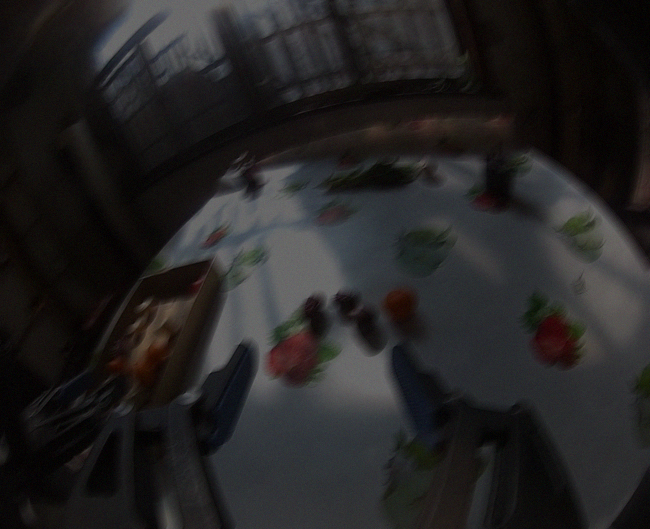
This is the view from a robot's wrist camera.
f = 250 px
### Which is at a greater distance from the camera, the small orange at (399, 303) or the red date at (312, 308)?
The red date is further away.

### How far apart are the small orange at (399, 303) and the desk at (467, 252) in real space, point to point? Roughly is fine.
Best guess: 13 centimetres.

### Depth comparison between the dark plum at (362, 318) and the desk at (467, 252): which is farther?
The desk is further away.

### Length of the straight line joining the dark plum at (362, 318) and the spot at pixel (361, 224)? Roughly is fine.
About 18 centimetres.

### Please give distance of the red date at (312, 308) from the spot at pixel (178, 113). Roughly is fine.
They're about 190 centimetres apart.

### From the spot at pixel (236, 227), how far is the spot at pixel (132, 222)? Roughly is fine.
Around 176 centimetres.

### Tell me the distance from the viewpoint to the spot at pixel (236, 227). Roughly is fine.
About 50 centimetres from the camera.

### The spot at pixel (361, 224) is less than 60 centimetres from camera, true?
Yes

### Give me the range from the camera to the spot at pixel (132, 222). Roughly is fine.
The spot at pixel (132, 222) sits about 155 centimetres away.

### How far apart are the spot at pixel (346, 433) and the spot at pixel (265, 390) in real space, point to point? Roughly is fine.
roughly 9 centimetres

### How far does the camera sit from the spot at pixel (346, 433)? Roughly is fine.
The depth is 17 centimetres.

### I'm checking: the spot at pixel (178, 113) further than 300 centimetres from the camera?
No

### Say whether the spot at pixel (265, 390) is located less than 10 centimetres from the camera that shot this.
No

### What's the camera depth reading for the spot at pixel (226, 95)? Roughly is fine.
I'd say 120 centimetres.

